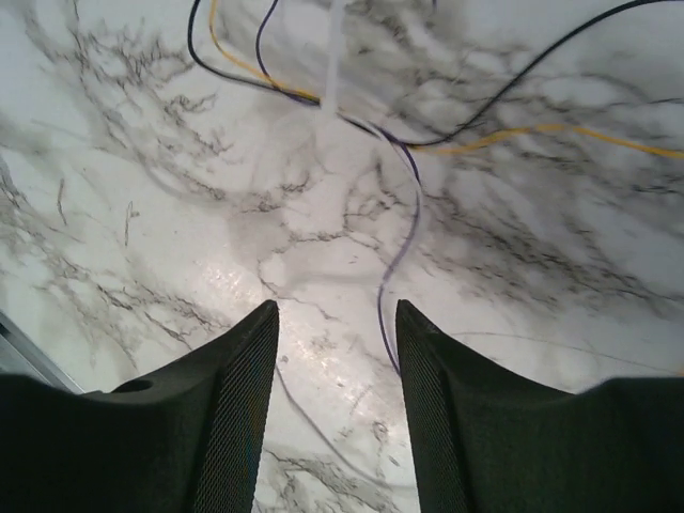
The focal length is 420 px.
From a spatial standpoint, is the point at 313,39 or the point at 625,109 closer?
the point at 625,109

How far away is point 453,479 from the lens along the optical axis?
0.239ft

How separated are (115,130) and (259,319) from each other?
0.213 metres

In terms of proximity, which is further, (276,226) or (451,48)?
(276,226)

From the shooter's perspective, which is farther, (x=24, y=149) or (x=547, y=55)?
(x=24, y=149)

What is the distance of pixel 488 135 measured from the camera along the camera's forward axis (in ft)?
0.713

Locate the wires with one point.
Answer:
[418, 211]

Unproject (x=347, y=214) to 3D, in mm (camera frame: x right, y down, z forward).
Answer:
(2, -25, 239)

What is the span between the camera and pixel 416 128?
22.5cm

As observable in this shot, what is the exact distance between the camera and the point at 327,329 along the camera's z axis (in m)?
0.249

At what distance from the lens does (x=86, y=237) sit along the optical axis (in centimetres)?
28.1

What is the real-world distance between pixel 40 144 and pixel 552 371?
13.82 inches

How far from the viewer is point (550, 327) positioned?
0.221 metres

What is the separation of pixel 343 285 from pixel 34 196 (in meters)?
0.226

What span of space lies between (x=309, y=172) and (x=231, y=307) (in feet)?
0.316

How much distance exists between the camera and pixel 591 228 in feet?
0.693

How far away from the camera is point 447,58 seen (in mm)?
218

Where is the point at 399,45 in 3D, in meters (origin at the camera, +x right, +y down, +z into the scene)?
(0.029, -0.114, 0.222)
